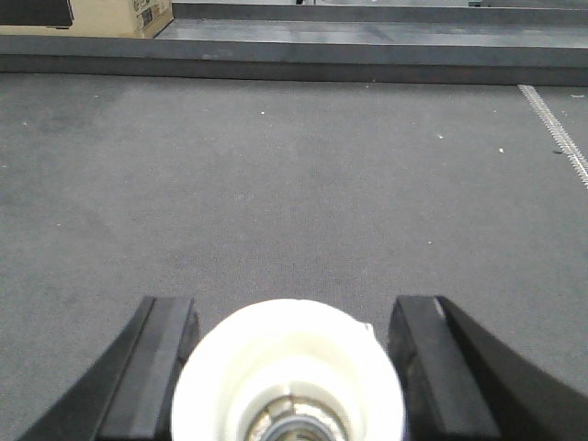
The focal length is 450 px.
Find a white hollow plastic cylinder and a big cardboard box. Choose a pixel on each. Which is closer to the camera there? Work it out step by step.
White hollow plastic cylinder: at (277, 349), depth ≈ 10.2 cm
Big cardboard box: at (135, 18), depth ≈ 88.3 cm
Comparison: 10.2 < 88.3
Answer: white hollow plastic cylinder
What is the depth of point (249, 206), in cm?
65.3
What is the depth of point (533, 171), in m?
0.72
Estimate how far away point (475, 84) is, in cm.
93.3
